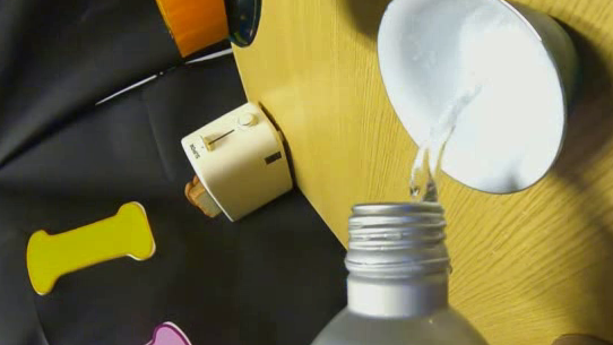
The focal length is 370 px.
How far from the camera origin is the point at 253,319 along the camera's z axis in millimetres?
570

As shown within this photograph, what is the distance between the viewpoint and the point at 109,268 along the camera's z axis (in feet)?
2.058

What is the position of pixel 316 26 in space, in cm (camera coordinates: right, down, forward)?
(0.1, -18.2, 37.0)

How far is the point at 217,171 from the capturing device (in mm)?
645

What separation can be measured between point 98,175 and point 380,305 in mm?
909

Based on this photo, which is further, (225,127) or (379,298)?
(225,127)

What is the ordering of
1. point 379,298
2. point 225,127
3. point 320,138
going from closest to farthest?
point 379,298 → point 320,138 → point 225,127

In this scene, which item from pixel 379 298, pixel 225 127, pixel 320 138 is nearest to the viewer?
pixel 379 298

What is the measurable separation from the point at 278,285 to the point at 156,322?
243 millimetres

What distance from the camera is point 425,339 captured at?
73mm

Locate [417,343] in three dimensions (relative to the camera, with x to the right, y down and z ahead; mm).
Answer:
(24, 45, 72)

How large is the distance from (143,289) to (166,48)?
637 mm

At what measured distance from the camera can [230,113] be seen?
72.5 cm

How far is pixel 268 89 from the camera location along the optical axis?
65.5 cm

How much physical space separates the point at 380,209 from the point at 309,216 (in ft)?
2.043

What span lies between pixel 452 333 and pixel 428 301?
0.038ft

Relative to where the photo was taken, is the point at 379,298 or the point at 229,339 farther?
the point at 229,339

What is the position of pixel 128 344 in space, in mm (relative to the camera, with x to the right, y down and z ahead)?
(-345, 318, 529)

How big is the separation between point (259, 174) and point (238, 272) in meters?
0.209

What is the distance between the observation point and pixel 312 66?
1.416 ft

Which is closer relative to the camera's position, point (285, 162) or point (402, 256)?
point (402, 256)

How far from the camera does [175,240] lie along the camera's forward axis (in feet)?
2.227

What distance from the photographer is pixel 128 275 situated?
0.618 m
